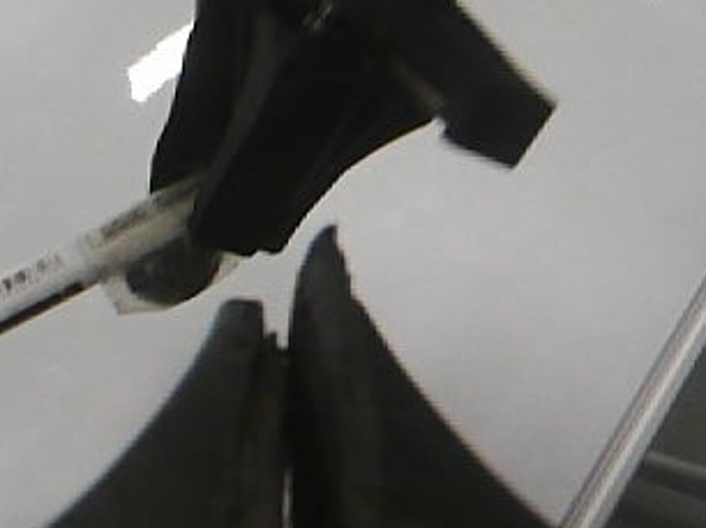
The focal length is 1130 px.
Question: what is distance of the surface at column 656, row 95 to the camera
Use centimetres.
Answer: 60.6

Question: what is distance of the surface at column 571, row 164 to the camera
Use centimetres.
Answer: 55.9

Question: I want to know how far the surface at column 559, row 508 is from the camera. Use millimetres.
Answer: 506

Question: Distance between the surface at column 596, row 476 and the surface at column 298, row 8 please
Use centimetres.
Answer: 31.9

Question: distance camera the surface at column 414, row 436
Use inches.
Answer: 3.5

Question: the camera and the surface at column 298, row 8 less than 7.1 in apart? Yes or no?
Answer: no

